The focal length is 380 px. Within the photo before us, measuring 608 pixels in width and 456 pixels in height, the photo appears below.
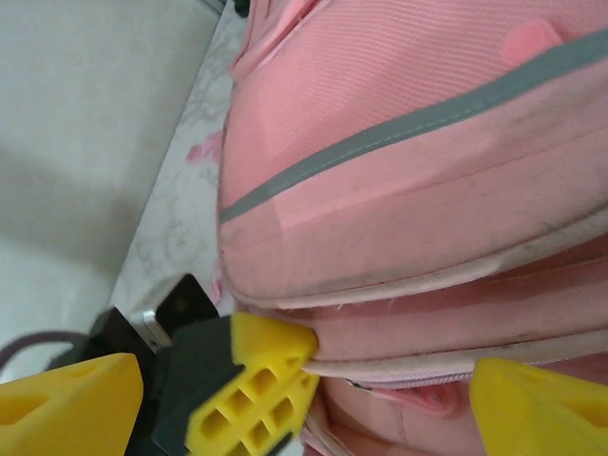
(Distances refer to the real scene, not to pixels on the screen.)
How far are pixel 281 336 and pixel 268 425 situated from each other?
35mm

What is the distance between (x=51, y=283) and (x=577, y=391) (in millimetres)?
685

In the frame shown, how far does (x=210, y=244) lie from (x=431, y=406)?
320 mm

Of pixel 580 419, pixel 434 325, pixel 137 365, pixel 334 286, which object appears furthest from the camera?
pixel 334 286

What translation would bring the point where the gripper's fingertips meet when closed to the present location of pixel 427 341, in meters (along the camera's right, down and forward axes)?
(0.041, 0.001, 0.032)

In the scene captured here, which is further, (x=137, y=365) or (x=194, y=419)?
(x=194, y=419)

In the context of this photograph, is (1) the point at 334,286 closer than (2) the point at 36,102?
Yes

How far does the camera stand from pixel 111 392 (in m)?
0.08

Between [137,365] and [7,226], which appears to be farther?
[7,226]

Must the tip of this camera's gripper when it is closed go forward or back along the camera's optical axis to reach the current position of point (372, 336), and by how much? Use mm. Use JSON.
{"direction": "forward", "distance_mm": 48}

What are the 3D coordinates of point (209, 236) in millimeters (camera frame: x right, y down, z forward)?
(-107, 6, 422)

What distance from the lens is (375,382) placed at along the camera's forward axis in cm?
14.2

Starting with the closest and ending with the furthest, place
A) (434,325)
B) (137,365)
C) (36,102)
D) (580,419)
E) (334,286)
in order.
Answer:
(580,419) < (137,365) < (434,325) < (334,286) < (36,102)

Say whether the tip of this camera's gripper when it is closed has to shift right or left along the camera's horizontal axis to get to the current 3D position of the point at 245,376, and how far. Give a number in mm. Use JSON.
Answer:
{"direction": "left", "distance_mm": 23}

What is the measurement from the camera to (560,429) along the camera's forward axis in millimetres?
62

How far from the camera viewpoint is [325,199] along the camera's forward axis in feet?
0.53

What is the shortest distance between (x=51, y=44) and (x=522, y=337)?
0.67 metres

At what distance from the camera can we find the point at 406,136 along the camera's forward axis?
0.14 metres

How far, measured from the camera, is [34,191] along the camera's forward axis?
548 millimetres

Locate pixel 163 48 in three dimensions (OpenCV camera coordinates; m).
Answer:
(-0.238, -0.310, 0.630)

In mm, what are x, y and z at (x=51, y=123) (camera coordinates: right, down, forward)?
(-372, -158, 547)

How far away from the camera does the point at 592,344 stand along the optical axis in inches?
3.75

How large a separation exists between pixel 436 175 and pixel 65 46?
2.041 ft

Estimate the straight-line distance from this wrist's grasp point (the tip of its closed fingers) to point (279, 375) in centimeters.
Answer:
6.2

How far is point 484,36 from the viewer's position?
125 mm

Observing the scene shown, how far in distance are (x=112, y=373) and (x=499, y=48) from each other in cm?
14.4

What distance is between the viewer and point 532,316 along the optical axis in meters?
0.11
